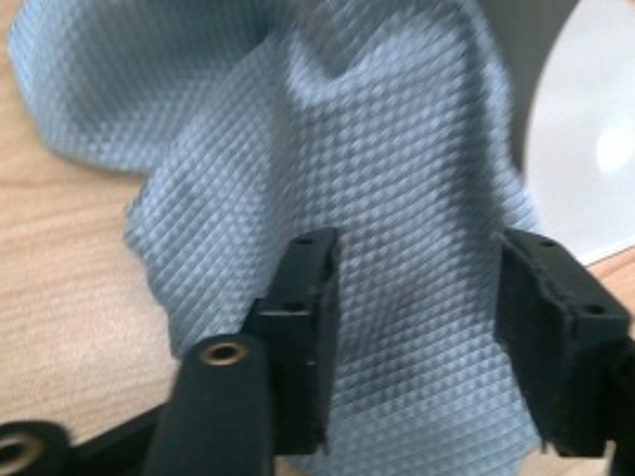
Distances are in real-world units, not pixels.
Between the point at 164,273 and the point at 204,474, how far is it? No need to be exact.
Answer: 9cm
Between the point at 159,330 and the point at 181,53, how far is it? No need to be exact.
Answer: 8cm
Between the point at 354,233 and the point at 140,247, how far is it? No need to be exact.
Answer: 6cm
